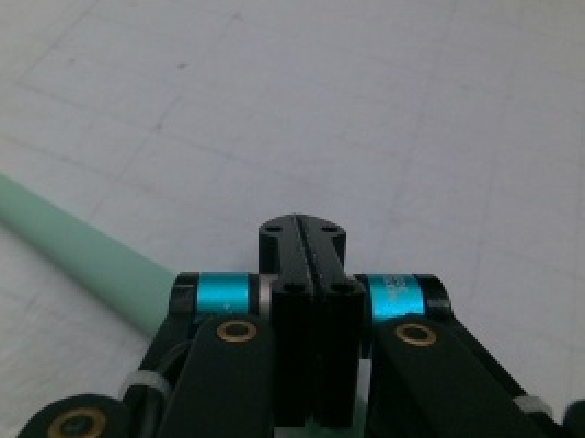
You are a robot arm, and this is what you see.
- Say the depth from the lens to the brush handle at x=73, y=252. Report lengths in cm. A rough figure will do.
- 11cm
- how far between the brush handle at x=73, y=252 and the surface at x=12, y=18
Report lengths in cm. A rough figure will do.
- 10cm
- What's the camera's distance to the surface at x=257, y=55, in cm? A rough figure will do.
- 16cm
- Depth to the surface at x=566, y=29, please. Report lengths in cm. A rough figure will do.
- 18cm
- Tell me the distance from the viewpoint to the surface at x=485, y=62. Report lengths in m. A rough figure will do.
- 0.17m
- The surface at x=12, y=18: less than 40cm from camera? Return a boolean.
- True
